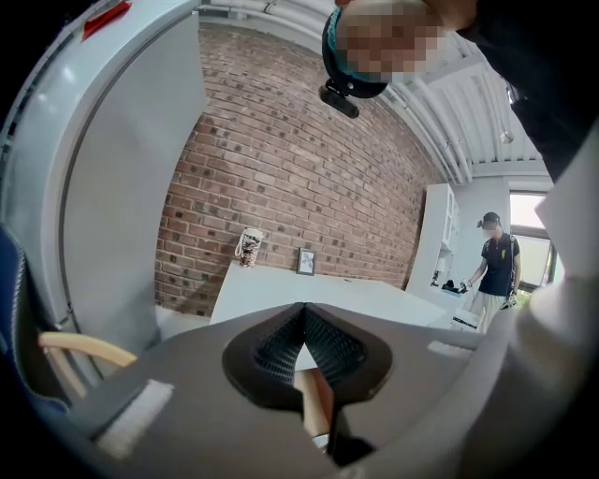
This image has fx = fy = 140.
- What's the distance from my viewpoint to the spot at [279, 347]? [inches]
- 2.9 in.
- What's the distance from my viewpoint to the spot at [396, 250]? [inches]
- 47.0 in.
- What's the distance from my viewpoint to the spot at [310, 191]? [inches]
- 31.3 in.
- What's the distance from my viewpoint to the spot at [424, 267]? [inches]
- 45.7 in.
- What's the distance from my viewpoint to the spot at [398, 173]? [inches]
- 43.1 in.
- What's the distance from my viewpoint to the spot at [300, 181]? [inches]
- 30.2 in.
